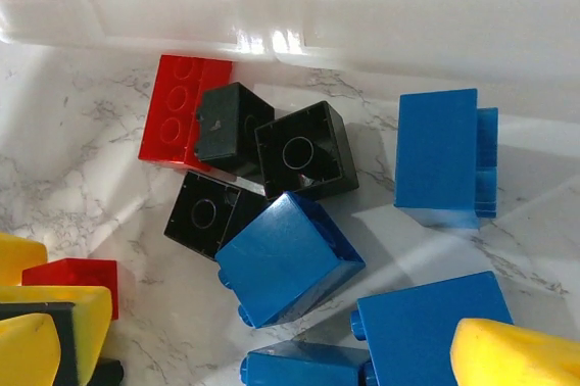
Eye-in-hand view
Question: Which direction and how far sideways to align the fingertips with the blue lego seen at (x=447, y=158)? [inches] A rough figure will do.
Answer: I'd say 2 inches to the right.

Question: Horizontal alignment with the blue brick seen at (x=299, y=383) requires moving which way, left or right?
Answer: That's right.

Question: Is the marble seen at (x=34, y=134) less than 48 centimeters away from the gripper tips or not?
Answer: Yes

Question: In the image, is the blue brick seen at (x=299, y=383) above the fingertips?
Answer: No.

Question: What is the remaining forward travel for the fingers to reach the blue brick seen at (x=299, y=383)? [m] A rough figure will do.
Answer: Approximately 0.02 meters.

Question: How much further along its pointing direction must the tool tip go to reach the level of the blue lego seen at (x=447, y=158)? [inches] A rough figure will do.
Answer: Something like 1 inch.

